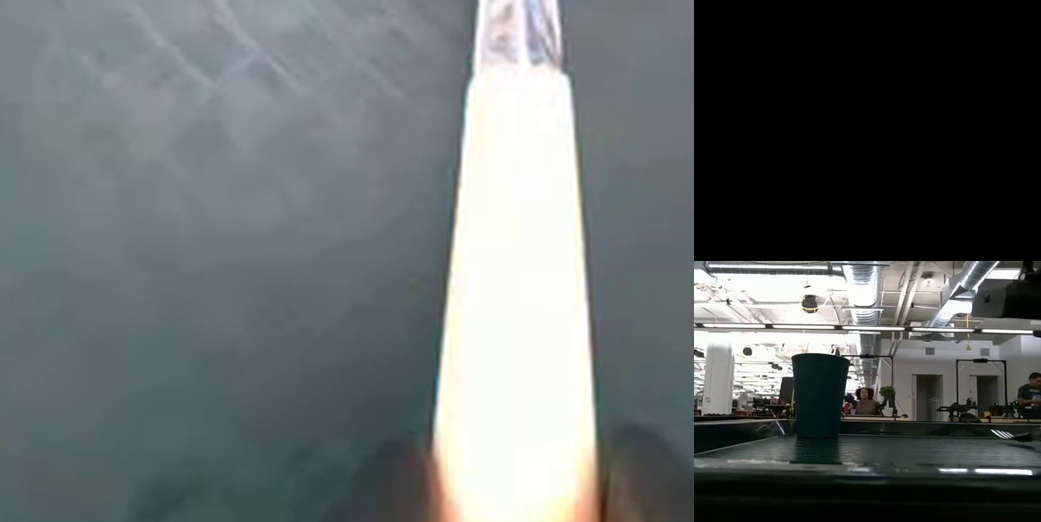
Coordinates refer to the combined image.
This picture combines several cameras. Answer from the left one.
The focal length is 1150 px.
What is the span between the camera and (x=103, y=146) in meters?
0.130

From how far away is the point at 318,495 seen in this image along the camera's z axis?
0.124m

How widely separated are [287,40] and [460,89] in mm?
20

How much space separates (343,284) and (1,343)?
3.9 centimetres

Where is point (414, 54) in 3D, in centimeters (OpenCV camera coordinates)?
(0.8, -2.3, 12.8)

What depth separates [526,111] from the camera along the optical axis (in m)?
0.107

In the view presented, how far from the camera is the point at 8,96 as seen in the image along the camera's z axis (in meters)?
0.130

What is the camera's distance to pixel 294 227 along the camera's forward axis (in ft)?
0.419

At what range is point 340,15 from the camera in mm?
128

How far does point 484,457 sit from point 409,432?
0.028 m

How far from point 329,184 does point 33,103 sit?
3.5cm

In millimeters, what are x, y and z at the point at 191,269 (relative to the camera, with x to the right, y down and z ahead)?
(-17, 1, 129)

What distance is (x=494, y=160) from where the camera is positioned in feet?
0.348

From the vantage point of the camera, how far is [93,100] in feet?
0.426

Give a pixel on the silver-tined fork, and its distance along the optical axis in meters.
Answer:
[516,76], 0.108 meters
